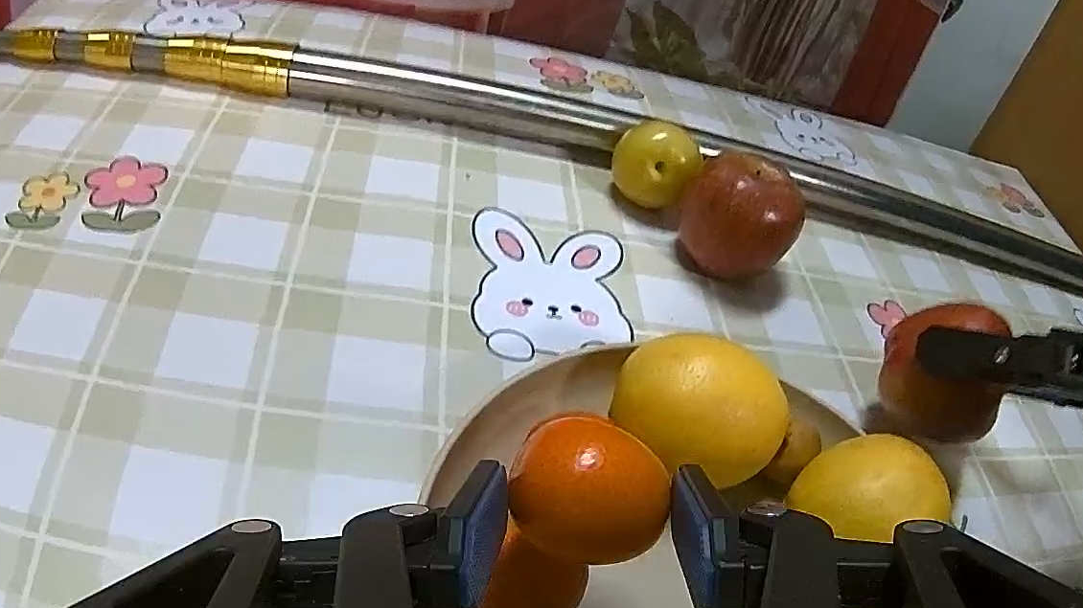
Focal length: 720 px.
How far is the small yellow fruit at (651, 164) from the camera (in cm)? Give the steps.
Real size ~ 4.9 cm
Edge pixels: (626, 201), (679, 126)
Size in the image = sqrt((679 - 626)**2 + (201 - 126)**2) = 92 px
Depth = focal length * real size / size in the image = 720 * 4.9 / 92 = 38.3 cm
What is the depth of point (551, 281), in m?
0.326
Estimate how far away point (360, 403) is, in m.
0.249
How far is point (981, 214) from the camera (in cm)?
55.0
